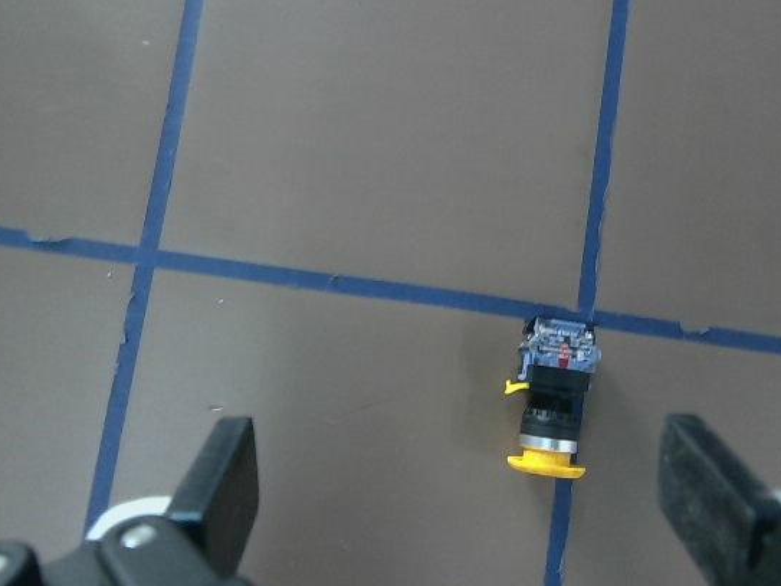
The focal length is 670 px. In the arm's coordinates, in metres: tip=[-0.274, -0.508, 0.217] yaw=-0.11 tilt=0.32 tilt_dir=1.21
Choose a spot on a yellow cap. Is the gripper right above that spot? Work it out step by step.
Yellow cap: at (547, 462)
Where the gripper would land: (408, 383)
Error right in the image ≈ 0.067 m
Error up in the image ≈ -0.038 m
Image right, in the arm's axes = (cos(yaw), sin(yaw)) = (cos(-0.11), sin(-0.11)) = (0.994, -0.110)
Image up, in the arm's axes = (-sin(yaw), cos(yaw)) = (0.110, 0.994)
Move = error right × image right + error up × image up = 0.067 × (0.994, -0.110) + (-0.038) × (0.110, 0.994) = (0.062, -0.045) m
New position = tip + move = (-0.274, -0.508) + (0.062, -0.045) = (-0.212, -0.553) m
Length of the move = √(0.062² + (-0.045)²) = 0.077 m
Lined up (within 0.02 m)? 0.077 ≥ 0.02, so no
